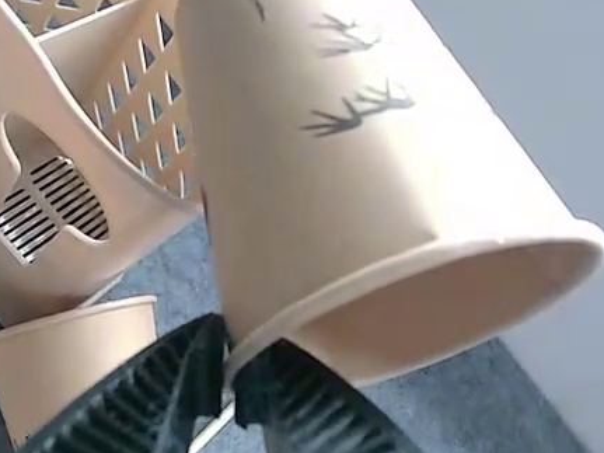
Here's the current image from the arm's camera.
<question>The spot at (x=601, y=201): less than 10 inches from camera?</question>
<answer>no</answer>
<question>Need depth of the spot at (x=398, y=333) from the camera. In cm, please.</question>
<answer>15.4 centimetres</answer>
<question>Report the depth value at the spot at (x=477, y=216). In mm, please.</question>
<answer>95 millimetres</answer>
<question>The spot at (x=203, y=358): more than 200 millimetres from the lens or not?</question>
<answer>no</answer>
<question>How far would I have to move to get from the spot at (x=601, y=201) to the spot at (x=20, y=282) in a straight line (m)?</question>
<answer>0.344 metres</answer>
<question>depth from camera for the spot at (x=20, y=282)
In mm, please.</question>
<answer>255 millimetres</answer>
